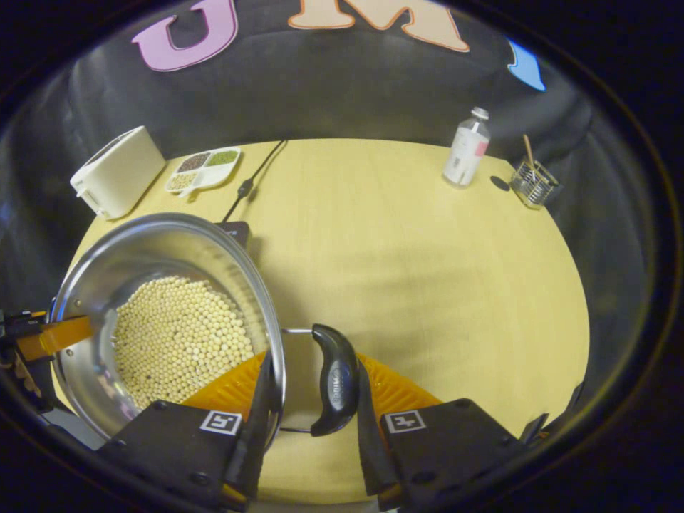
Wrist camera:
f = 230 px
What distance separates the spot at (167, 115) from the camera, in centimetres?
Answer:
30.4 cm.
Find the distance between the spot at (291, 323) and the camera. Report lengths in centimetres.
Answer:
24.3 cm.
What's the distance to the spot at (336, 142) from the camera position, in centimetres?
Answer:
46.9 cm.
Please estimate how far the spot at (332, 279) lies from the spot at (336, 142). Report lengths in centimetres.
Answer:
38.1 cm.
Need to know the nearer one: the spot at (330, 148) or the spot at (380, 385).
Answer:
The spot at (380, 385).
